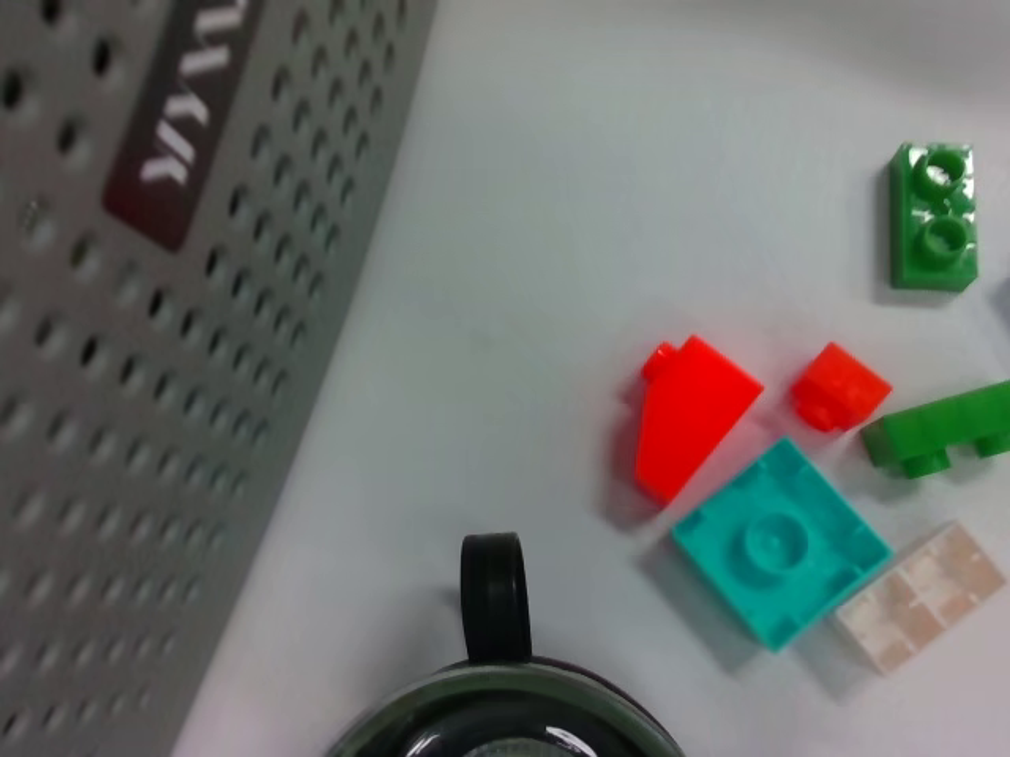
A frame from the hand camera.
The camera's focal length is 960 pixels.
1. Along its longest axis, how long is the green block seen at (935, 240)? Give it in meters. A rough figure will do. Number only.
0.03
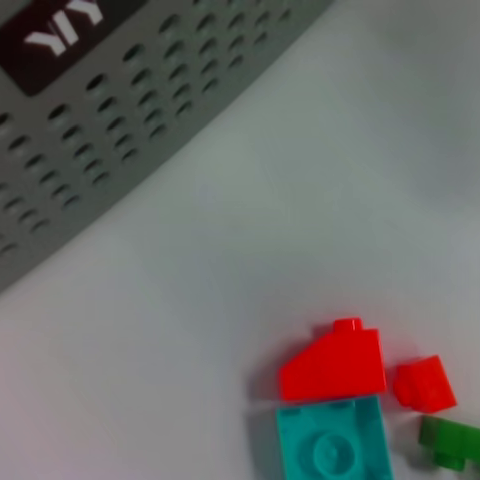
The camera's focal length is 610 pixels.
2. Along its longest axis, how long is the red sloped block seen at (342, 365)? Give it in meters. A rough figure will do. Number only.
0.03
